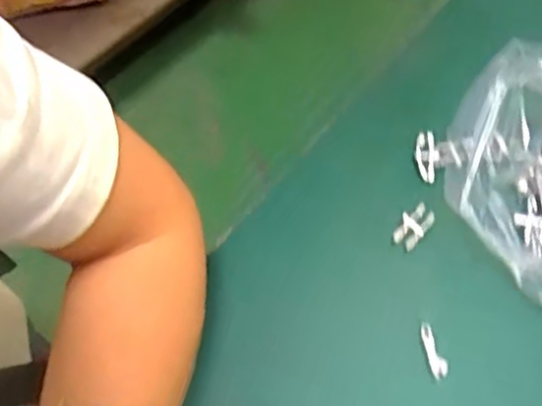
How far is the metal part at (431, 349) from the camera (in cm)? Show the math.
Edge pixels: (421, 324), (443, 379)
Actual size ≈ 3.4 cm
Size in pixels = sqrt((443 - 421)^2 + (379 - 324)^2) = 59 px
Focal length ≈ 670 px
Depth = focal length * actual size / size in pixels = 670 * 3.4 / 59 = 38.6 cm
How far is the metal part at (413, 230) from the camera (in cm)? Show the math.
Edge pixels: (424, 204), (393, 244)
Actual size ≈ 3.2 cm
Size in pixels = sqrt((424 - 393)^2 + (244 - 204)^2) = 51 px
Depth = focal length * actual size / size in pixels = 670 * 3.2 / 51 = 42.0 cm
